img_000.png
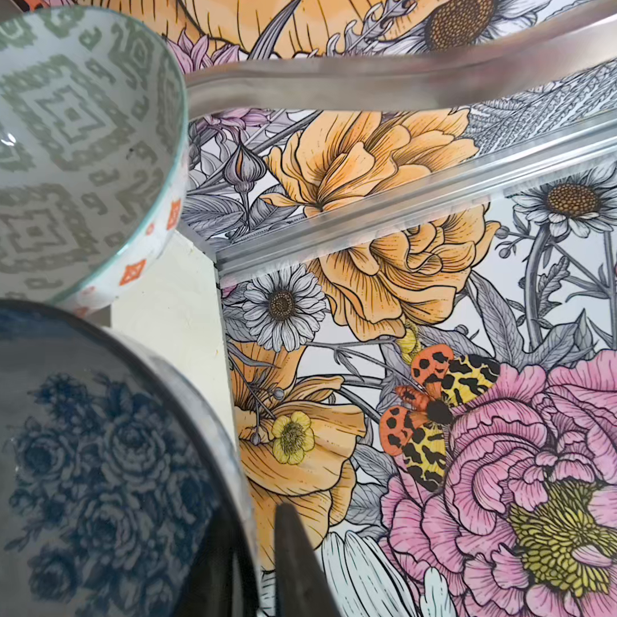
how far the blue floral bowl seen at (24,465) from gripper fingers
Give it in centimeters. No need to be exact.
8 centimetres

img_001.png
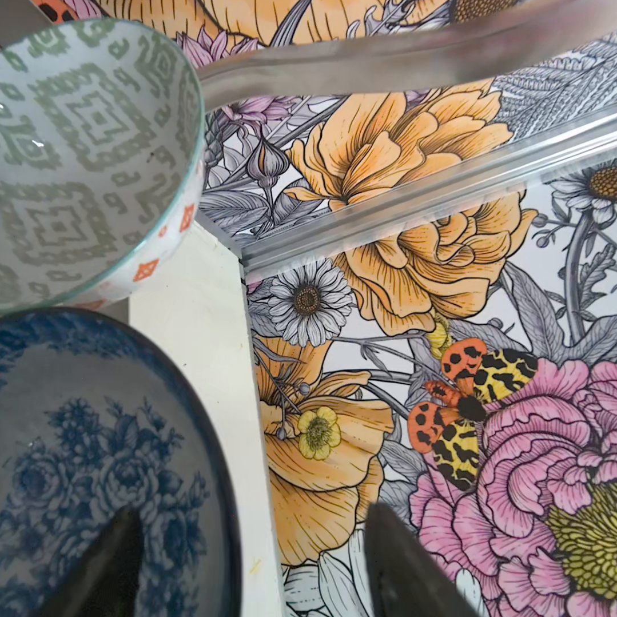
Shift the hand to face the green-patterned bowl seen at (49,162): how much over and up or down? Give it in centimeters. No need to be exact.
Left 9 centimetres, up 6 centimetres

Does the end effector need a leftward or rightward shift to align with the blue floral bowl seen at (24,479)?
Left

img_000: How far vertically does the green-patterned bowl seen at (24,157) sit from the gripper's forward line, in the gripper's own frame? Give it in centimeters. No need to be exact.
Up 7 centimetres

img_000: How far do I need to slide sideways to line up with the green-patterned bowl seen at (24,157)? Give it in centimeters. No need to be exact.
Left 10 centimetres

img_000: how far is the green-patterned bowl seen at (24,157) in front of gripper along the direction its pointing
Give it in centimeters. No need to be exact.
12 centimetres

